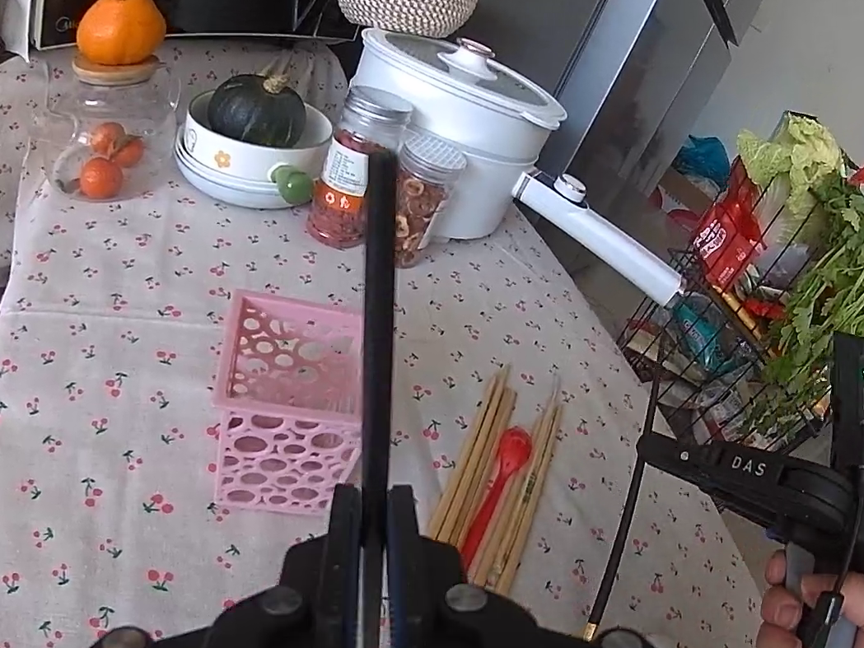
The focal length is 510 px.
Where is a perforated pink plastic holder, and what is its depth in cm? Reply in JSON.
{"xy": [291, 358], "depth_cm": 28.2}
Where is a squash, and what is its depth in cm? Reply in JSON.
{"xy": [254, 109], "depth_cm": 41.7}
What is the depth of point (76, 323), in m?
0.317
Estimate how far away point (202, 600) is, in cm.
23.5
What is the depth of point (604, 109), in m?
0.606
